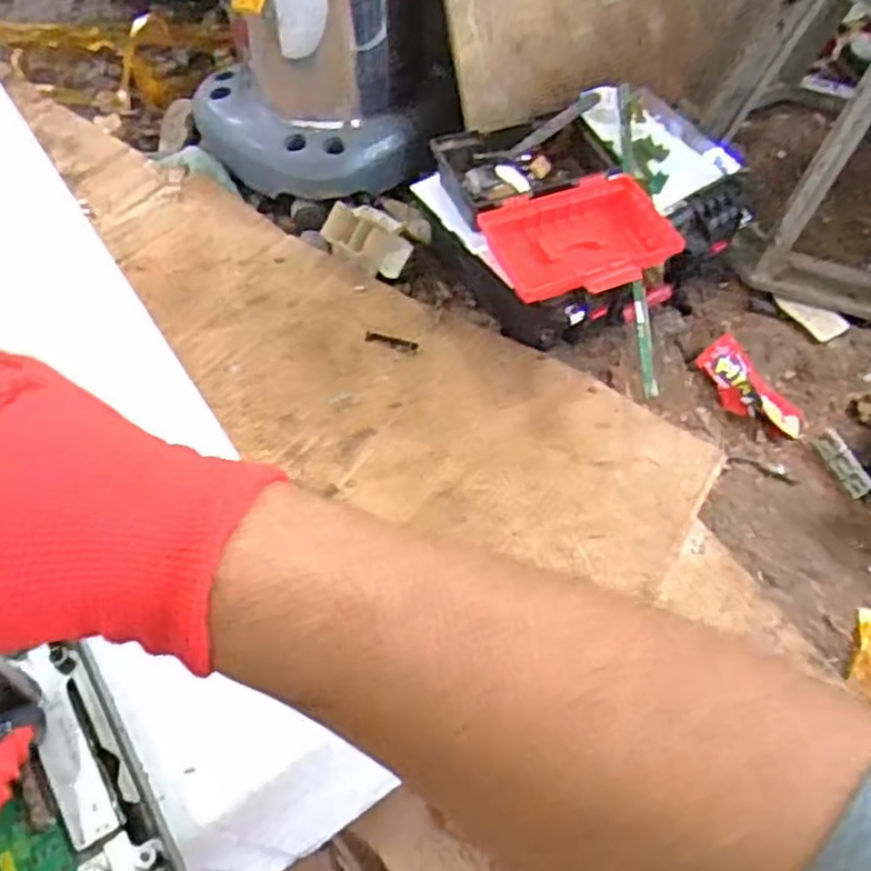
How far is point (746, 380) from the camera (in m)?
1.022
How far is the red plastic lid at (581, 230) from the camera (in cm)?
92.1
